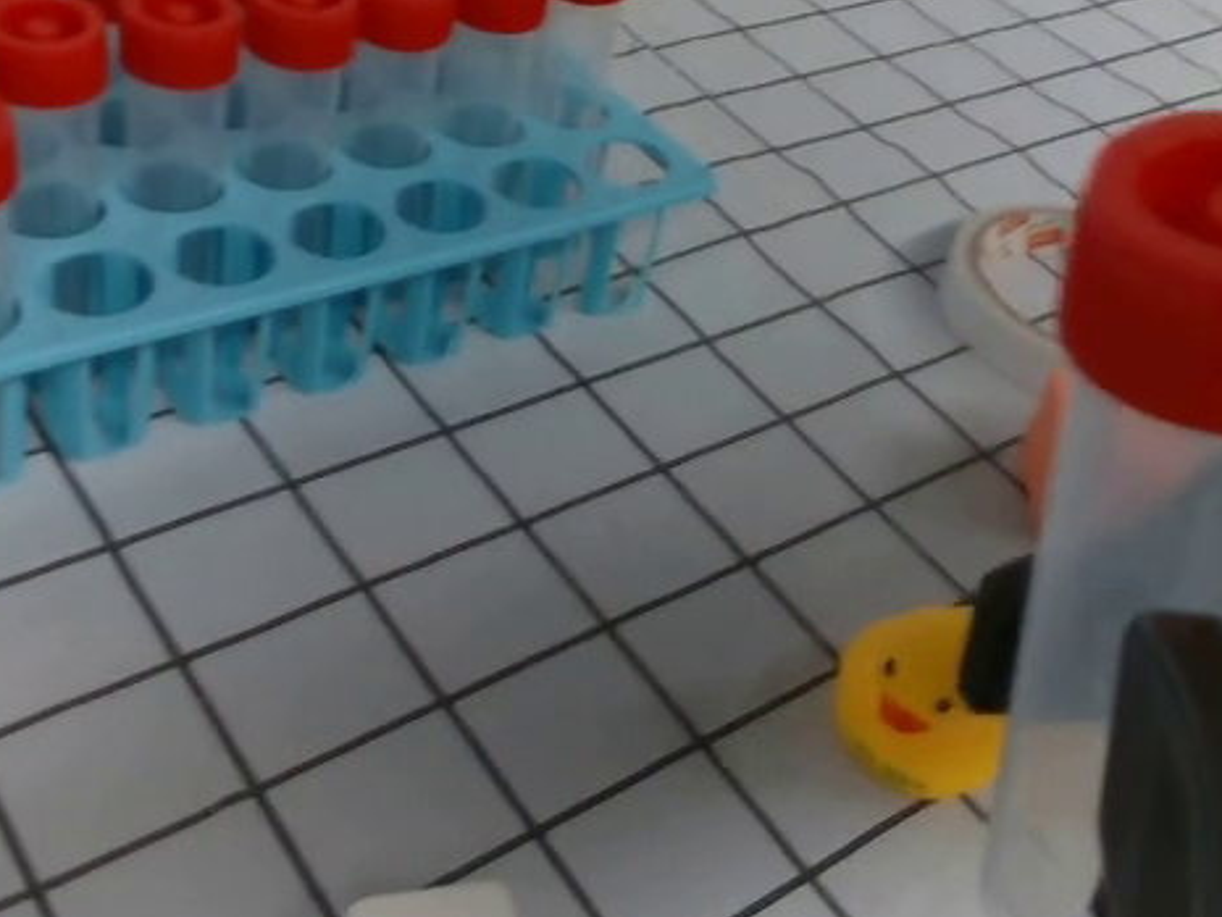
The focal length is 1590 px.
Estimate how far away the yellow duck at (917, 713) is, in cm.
38.1
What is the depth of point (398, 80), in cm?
45.4
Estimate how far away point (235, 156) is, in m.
0.449
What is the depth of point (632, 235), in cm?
53.6
